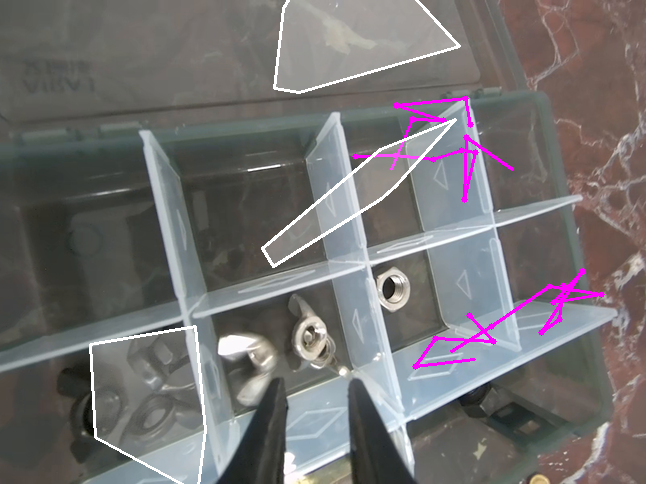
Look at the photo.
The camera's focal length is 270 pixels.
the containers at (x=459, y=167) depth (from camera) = 0.150 meters
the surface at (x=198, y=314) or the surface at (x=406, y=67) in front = The surface at (x=198, y=314)
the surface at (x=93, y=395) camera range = 0.119 meters
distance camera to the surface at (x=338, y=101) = 0.179 meters
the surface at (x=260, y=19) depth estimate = 0.167 meters
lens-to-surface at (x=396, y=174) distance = 0.188 meters
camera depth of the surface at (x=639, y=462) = 0.254 meters
